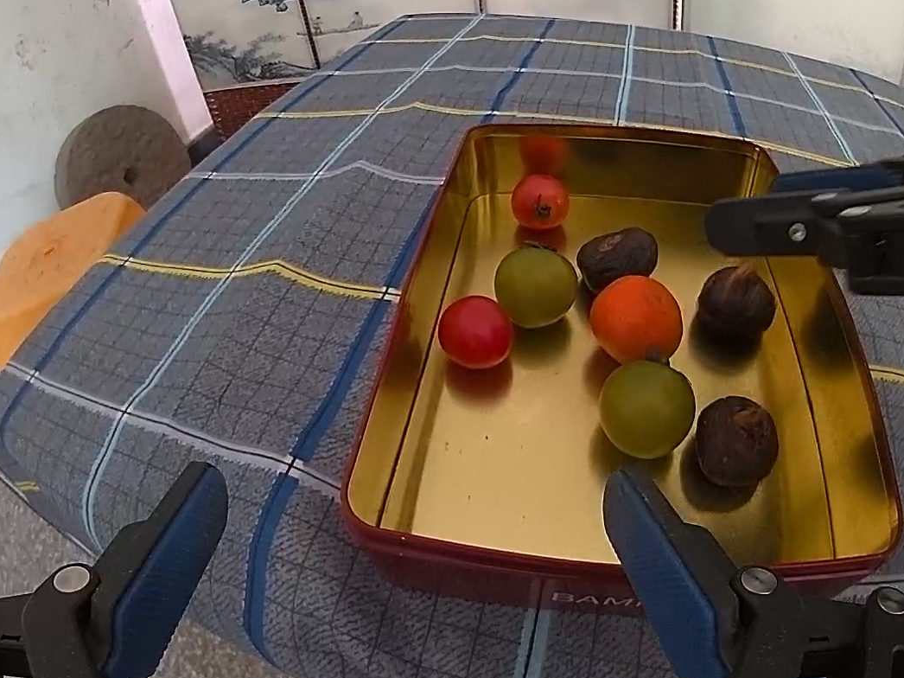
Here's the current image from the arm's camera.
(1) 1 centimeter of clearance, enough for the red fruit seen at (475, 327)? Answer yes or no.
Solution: no
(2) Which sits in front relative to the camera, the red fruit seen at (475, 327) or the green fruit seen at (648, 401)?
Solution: The green fruit, by the look of it.
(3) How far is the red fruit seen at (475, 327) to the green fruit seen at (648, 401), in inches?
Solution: Somewhere around 2.9 inches.
